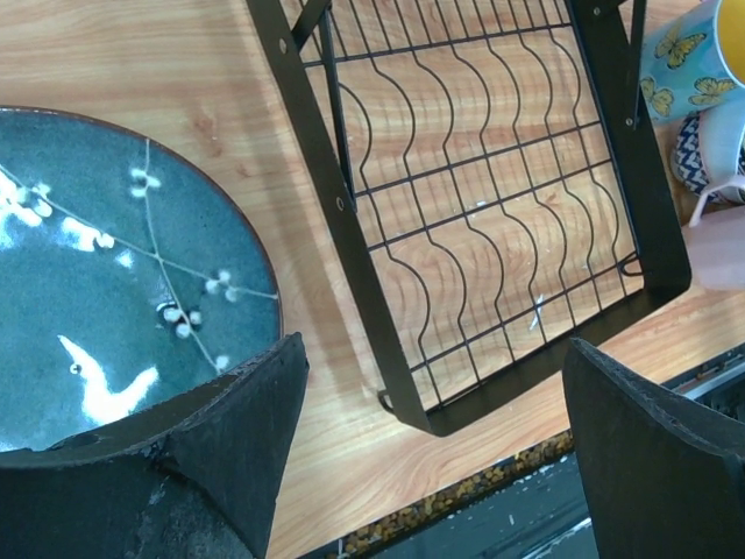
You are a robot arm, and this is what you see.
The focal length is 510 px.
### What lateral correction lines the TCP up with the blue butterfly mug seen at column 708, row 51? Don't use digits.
right twenty-two centimetres

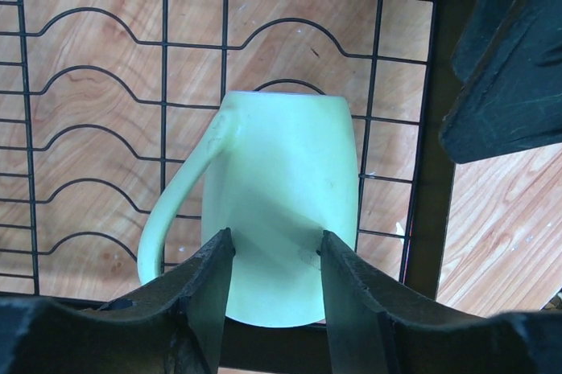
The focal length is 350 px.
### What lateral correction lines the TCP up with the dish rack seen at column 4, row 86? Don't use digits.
left nineteen centimetres

